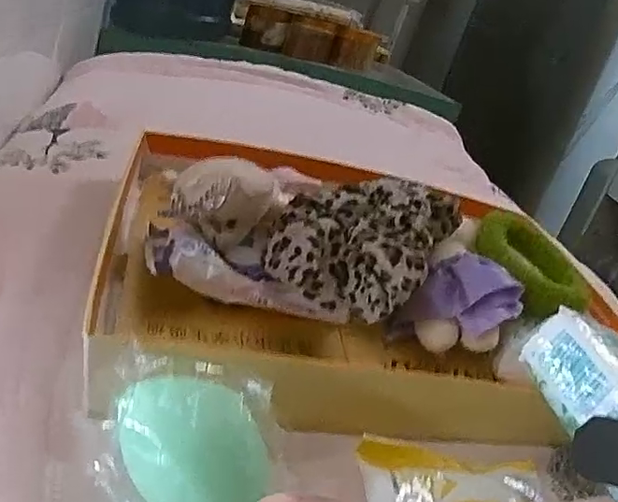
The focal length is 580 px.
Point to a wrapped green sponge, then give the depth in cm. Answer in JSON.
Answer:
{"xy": [191, 461], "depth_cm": 14.2}

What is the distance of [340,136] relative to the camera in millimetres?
625

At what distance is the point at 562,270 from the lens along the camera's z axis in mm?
318

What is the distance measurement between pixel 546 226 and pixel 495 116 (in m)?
0.590

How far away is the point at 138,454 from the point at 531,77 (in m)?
2.474

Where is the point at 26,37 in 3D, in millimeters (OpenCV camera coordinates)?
(-260, -220, 473)

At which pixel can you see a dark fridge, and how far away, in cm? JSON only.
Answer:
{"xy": [527, 41], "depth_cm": 217.4}

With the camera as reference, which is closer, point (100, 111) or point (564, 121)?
point (100, 111)

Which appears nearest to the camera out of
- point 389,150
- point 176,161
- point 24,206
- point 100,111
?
point 24,206

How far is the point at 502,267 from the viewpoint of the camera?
0.281 m

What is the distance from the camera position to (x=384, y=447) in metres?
0.194

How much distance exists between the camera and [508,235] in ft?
1.084

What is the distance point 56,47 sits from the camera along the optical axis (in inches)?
24.91

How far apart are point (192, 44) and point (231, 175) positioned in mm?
985

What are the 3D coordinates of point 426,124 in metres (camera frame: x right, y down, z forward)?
(0.163, -0.188, 0.806)

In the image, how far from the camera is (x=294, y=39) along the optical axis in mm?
1209

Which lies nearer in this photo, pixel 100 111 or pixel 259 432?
pixel 259 432

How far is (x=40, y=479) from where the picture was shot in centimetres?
15.4

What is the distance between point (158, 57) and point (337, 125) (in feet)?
0.884
